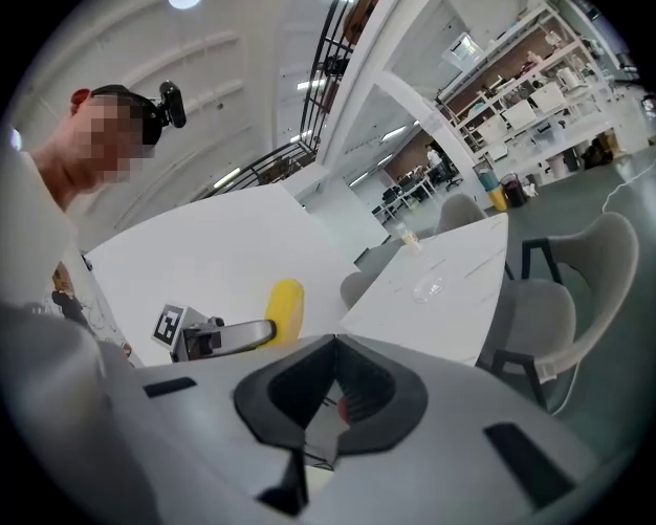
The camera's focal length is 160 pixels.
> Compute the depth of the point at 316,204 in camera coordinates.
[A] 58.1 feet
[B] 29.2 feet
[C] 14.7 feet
C
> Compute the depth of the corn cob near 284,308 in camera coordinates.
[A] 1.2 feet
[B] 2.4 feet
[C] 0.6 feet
C
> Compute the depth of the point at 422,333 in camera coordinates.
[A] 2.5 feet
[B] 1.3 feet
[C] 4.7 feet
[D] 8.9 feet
B
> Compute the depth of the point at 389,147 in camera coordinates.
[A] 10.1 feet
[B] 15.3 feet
B
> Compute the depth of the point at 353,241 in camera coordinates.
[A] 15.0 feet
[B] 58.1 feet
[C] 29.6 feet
A
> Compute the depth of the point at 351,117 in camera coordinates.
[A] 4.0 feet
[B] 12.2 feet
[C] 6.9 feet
C
